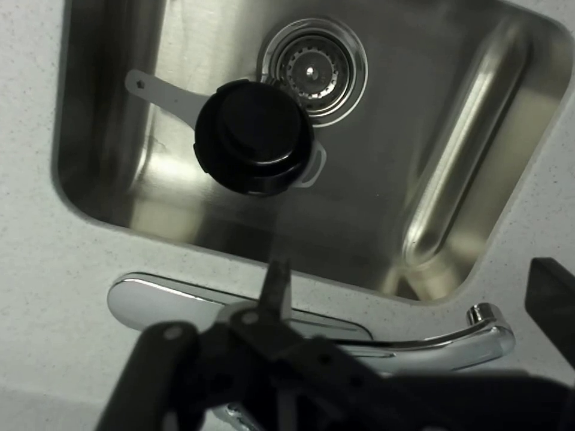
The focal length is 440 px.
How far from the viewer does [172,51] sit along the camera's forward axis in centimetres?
47.5

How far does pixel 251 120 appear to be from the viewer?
0.434 metres

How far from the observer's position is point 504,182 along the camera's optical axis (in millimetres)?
415

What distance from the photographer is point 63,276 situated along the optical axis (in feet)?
1.362

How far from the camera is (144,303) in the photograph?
41.5 cm

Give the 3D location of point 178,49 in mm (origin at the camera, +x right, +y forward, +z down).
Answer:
(-115, 476, -176)

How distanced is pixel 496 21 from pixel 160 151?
385 millimetres

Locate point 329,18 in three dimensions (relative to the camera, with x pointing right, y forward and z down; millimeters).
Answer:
(45, 467, -210)

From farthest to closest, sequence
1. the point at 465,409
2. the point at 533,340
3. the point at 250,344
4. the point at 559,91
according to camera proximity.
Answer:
the point at 533,340 > the point at 559,91 > the point at 250,344 > the point at 465,409

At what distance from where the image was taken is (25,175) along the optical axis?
0.378 metres

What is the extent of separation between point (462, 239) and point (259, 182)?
235 mm

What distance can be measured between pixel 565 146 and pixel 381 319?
0.739 feet

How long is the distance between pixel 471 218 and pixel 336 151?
17.3 cm

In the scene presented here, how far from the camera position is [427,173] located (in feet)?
1.678

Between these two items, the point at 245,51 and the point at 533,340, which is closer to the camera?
the point at 533,340

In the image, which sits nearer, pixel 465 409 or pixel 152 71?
pixel 465 409

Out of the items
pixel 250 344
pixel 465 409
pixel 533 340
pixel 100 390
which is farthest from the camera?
pixel 100 390

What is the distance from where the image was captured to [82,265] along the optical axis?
41.0 cm

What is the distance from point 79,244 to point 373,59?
0.350 meters

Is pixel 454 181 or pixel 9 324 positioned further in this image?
pixel 454 181

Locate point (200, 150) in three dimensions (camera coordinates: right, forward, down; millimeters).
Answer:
(-85, 442, -64)

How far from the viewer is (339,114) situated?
50.9 centimetres

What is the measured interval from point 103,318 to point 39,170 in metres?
0.148
